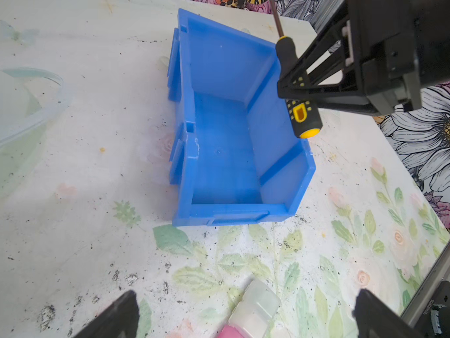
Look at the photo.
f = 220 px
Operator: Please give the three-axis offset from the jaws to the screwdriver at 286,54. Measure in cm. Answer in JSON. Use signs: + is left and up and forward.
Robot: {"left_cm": -3.4, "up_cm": 9.3, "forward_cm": 17.2}
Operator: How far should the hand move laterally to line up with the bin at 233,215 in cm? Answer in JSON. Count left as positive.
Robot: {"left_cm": 1.9}
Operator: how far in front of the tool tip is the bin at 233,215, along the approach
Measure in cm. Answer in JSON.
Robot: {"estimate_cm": 14.5}
